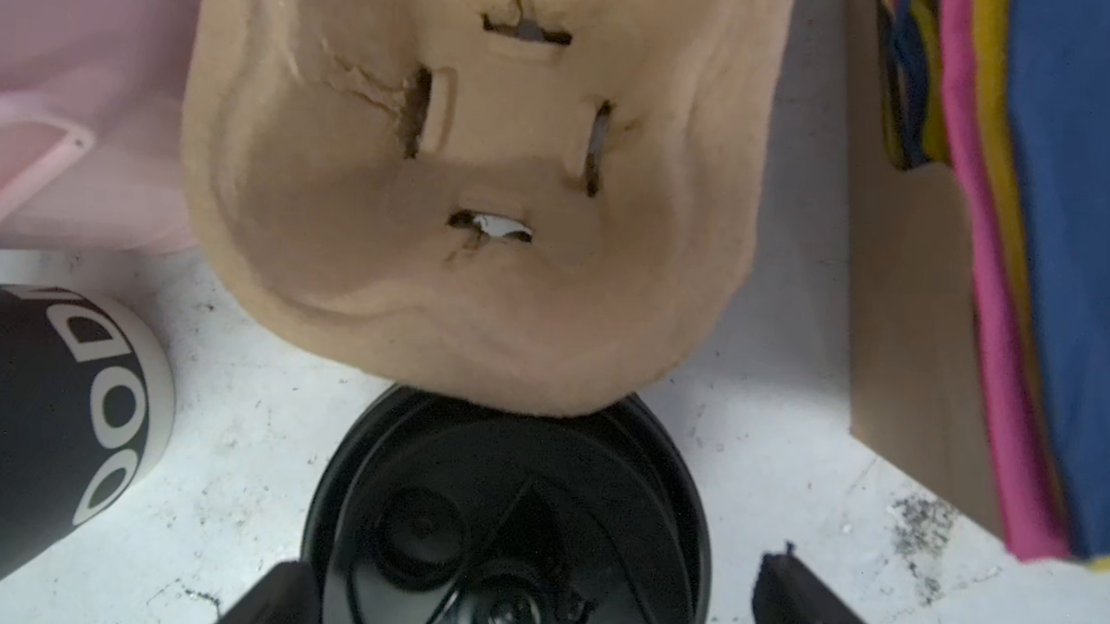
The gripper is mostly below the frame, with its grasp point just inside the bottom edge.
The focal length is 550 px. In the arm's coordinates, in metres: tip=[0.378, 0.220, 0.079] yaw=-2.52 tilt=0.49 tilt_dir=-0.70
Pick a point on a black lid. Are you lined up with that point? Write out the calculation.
Black lid: at (509, 540)
Spot straight below the gripper: (541, 551)
Error right in the image ≈ -0.006 m
Error up in the image ≈ 0.002 m
Image right, in the arm's axes = (cos(yaw), sin(yaw)) = (cos(-2.52), sin(-2.52)) = (-0.813, -0.582)
Image up, in the arm's axes = (-sin(yaw), cos(yaw)) = (0.582, -0.813)
Move = error right × image right + error up × image up = -0.006 × (-0.813, -0.582) + 0.002 × (0.582, -0.813) = (0.006, 0.002) m
Goal = tip + move = (0.378, 0.220) + (0.006, 0.002) = (0.384, 0.222) m
Length of the move = √(0.006² + 0.002²) = 0.006 m
Lined up (within 0.02 m)? 0.006 < 0.02, so yes
